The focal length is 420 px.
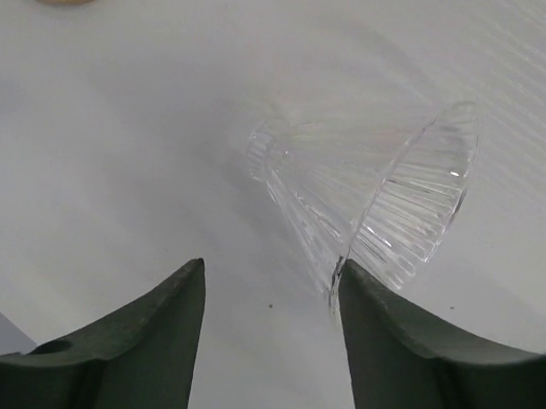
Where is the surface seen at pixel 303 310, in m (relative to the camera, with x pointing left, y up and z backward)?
(-0.017, -0.061, -0.233)

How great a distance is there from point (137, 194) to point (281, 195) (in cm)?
9.4

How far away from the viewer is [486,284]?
0.191 metres

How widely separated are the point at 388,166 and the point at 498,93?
0.173 feet

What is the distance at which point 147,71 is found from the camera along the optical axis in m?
0.222

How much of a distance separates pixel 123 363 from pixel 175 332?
3.5 centimetres

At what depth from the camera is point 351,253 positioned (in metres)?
0.212

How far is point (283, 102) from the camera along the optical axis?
0.199 metres

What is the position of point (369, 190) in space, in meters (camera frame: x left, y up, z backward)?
(-0.046, 0.007, -0.197)

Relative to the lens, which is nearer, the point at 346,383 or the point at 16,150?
the point at 346,383

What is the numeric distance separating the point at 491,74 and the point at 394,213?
71 mm

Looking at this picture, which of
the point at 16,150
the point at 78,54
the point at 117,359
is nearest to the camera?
the point at 117,359

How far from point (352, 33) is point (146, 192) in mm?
146

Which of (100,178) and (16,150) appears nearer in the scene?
(100,178)

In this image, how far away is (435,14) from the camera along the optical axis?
165mm

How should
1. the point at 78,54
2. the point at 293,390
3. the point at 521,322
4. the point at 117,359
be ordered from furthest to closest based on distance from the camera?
the point at 293,390 → the point at 78,54 → the point at 521,322 → the point at 117,359

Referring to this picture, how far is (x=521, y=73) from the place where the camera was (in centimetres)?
16.1

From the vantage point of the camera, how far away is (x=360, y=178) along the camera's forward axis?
19.7 centimetres

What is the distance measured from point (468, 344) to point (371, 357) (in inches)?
1.24

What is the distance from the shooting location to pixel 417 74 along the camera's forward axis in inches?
6.87

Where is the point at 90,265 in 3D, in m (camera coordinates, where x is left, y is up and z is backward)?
(0.128, -0.043, -0.289)

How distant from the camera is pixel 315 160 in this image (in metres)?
0.203
